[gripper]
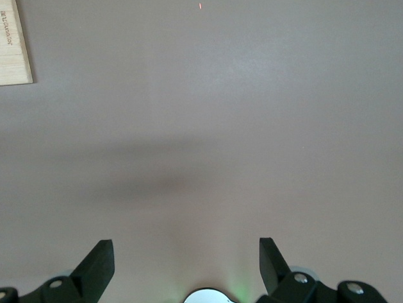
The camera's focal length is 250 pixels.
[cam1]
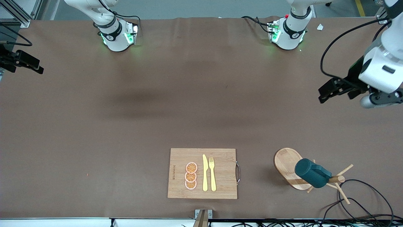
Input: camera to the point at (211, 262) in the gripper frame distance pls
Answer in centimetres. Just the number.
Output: 69
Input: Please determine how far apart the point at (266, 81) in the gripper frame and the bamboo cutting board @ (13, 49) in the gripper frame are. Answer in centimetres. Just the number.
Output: 59
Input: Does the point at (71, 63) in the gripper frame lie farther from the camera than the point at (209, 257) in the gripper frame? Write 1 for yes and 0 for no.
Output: 0
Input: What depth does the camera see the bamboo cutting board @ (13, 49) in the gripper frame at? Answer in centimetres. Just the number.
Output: 57
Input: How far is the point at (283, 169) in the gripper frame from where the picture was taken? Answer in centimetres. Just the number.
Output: 63
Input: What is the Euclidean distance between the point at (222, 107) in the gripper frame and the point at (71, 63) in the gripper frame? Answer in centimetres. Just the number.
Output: 37
